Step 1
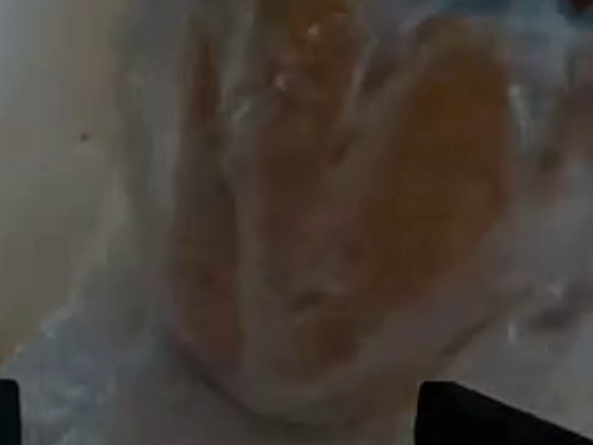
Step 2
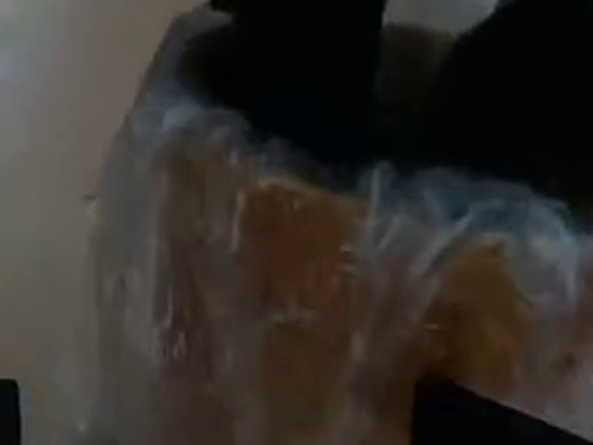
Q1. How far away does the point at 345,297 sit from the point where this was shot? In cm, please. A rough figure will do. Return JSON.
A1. {"value_cm": 12}

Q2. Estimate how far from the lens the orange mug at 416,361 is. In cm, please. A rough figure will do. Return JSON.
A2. {"value_cm": 12}

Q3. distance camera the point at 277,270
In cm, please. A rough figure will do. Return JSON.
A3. {"value_cm": 12}

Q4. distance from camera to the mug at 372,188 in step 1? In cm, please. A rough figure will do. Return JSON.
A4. {"value_cm": 11}

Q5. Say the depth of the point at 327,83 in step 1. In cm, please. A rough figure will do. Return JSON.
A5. {"value_cm": 11}

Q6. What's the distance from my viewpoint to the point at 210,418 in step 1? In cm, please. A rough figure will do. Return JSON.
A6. {"value_cm": 18}

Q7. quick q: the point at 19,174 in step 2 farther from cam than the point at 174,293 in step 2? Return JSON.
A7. {"value": true}

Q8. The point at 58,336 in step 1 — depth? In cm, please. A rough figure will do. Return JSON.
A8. {"value_cm": 19}

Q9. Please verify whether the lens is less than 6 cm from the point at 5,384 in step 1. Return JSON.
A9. {"value": false}

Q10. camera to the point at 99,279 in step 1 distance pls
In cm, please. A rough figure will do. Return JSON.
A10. {"value_cm": 21}

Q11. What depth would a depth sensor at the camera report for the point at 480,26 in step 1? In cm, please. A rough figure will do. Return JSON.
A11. {"value_cm": 10}

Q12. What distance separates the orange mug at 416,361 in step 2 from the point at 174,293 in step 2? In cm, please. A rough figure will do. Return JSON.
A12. {"value_cm": 4}

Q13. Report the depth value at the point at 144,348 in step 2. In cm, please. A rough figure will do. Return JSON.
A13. {"value_cm": 14}

